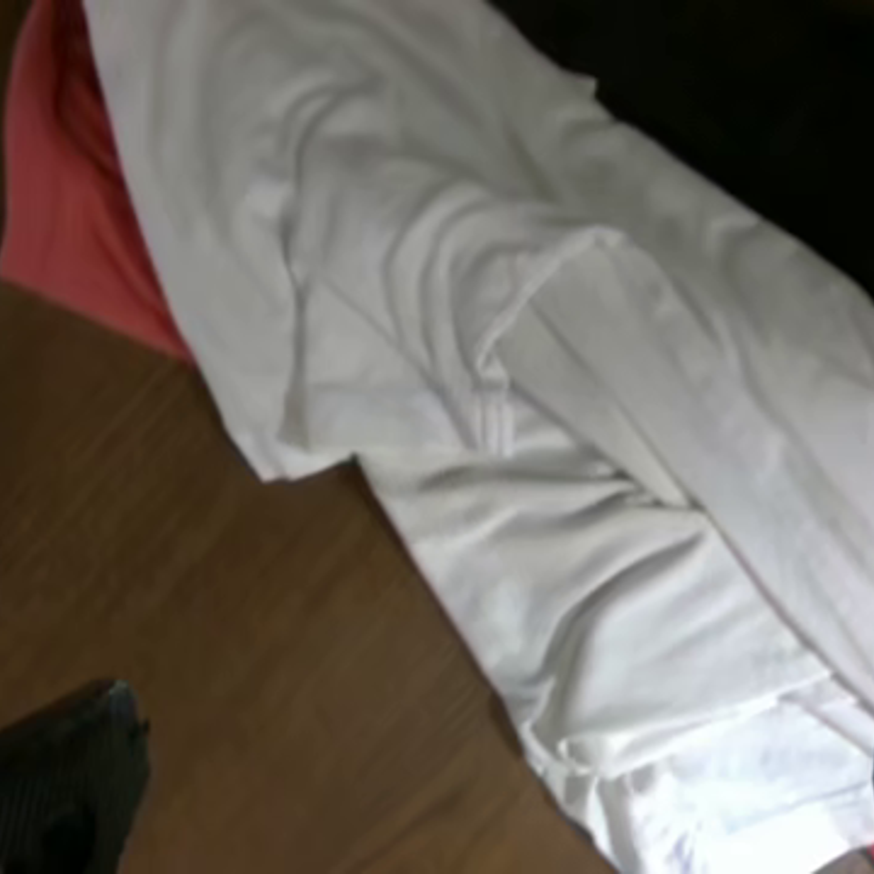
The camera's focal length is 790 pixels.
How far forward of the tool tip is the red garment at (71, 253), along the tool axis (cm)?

21.7 centimetres forward.

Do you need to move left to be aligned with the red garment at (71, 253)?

yes

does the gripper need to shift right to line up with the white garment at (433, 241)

no

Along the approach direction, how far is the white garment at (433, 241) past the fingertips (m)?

About 0.206 metres.

